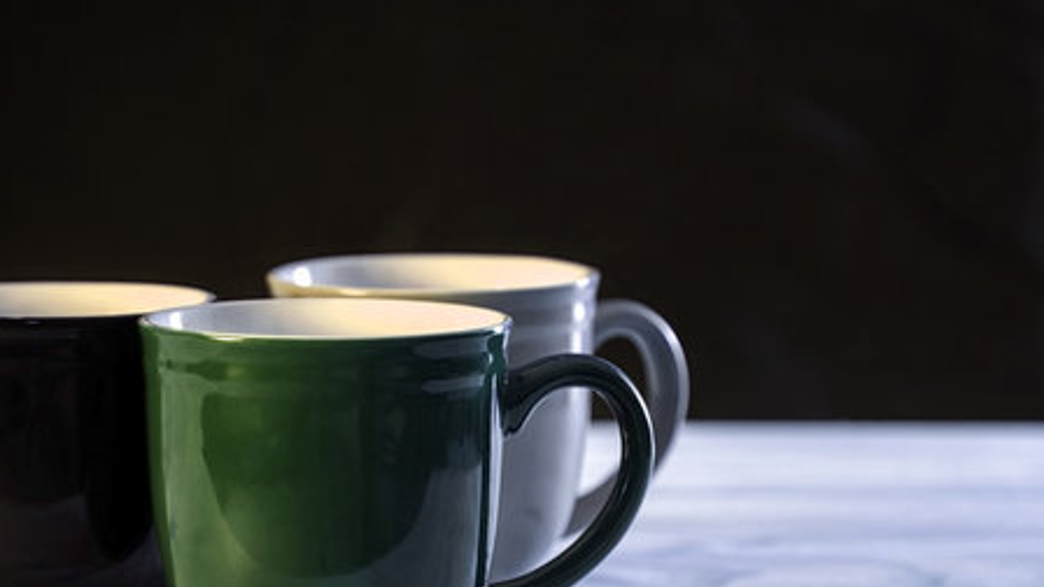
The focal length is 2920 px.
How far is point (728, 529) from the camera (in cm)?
97.6
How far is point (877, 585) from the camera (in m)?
0.902
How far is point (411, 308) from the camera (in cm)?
82.2
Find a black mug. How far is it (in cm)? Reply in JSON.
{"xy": [17, 455], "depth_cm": 79.6}
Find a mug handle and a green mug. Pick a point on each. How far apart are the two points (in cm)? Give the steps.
Mug handle: at (618, 490), depth ≈ 80.2 cm
Green mug: at (350, 481), depth ≈ 75.1 cm
Offset in the image plane ≈ 7.3 cm
Depth offset = 80.2 − 75.1 = 5.1 cm
Total distance = √(offset in the image plane² + depth offset²) = √(7.3² + 5.1²) = 8.9 cm
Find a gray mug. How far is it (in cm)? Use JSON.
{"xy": [534, 334], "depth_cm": 85.9}
